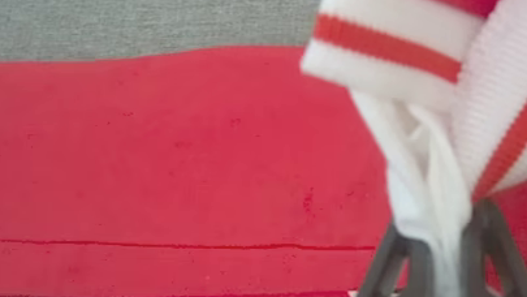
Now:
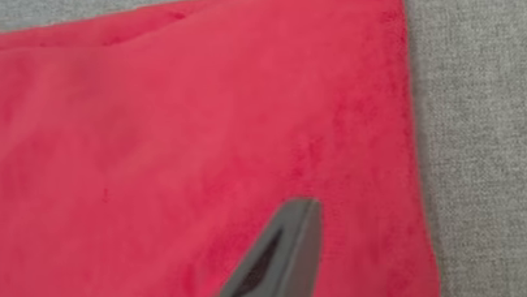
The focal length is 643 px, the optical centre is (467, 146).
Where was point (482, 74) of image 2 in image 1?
hidden
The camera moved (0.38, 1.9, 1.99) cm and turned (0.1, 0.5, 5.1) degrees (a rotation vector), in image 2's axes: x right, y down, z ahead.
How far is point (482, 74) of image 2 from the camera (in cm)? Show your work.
Same point in image 1: hidden, so can't triangulate
Depth ~ 18.3 cm
